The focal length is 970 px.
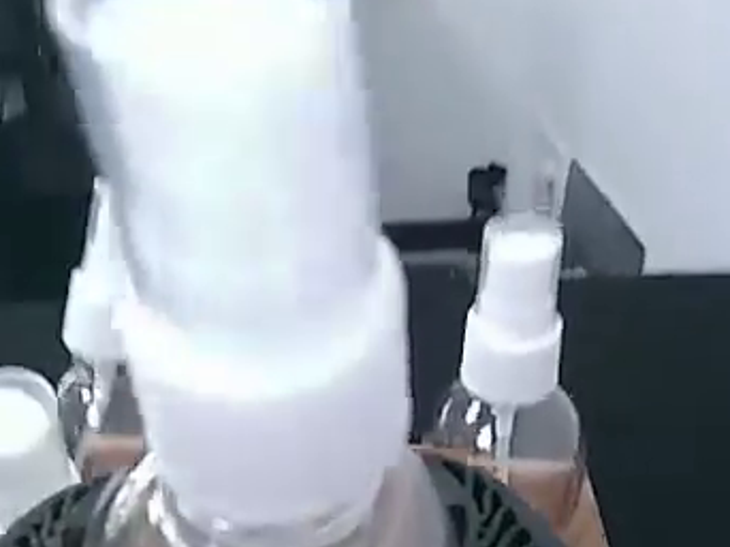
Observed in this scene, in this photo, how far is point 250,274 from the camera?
0.07 meters

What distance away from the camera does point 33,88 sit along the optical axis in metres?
0.93

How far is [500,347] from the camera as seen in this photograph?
0.25 metres

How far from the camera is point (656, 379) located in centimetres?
37.4

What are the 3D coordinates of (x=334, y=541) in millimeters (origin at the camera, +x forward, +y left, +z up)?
(92, 3, -26)

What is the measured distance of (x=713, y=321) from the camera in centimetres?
40.2

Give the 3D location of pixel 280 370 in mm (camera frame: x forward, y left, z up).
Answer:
(78, 7, -8)

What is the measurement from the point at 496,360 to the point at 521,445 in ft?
0.10

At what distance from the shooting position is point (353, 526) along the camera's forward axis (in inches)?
3.65

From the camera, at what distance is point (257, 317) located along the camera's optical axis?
7.5 cm

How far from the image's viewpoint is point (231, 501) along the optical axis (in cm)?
8.6

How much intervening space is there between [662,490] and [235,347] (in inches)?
11.18

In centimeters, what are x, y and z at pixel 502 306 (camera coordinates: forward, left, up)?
(25.0, -3.5, -0.9)

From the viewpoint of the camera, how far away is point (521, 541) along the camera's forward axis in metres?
0.11

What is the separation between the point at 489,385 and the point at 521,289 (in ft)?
0.10
